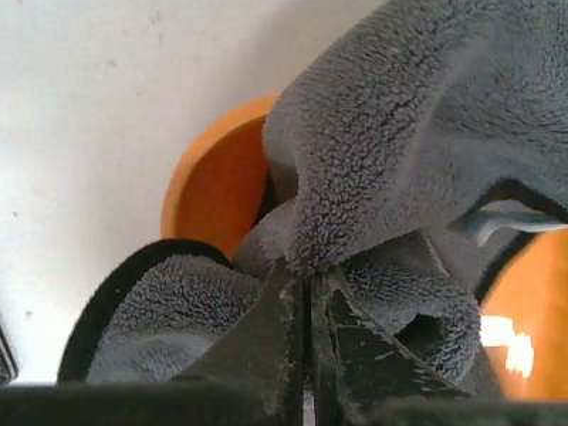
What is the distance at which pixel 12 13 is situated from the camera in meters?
0.250

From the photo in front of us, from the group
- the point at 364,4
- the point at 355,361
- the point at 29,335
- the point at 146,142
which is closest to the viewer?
the point at 355,361

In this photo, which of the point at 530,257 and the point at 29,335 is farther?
the point at 29,335

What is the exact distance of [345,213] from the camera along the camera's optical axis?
0.431ft

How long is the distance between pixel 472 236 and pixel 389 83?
6.2 centimetres

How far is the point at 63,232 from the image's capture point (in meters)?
0.273

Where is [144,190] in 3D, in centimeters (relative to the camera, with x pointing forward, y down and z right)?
(26.1, -1.0, -6.6)

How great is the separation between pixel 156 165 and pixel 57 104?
0.183 ft

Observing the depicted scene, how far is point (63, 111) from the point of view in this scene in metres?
0.258

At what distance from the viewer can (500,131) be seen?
0.151 m

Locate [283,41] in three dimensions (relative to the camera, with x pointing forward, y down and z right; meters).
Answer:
(0.235, -0.073, 0.000)

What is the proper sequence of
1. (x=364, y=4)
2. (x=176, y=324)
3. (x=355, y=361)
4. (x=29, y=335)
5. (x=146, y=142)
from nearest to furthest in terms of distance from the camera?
(x=355, y=361)
(x=176, y=324)
(x=364, y=4)
(x=146, y=142)
(x=29, y=335)

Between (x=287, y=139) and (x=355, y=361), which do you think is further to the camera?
(x=287, y=139)

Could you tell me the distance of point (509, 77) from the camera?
14.2 cm

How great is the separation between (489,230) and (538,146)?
1.35 inches

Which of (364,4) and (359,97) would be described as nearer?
(359,97)

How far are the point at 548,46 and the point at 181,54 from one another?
0.156 metres

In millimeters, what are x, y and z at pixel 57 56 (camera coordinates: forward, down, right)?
(252, -73, -105)

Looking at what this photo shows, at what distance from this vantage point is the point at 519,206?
6.71 inches

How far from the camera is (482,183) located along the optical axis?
0.524 feet

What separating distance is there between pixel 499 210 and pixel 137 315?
0.363 feet

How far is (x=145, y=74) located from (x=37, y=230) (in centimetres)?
9.7

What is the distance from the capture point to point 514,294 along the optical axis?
0.796 ft
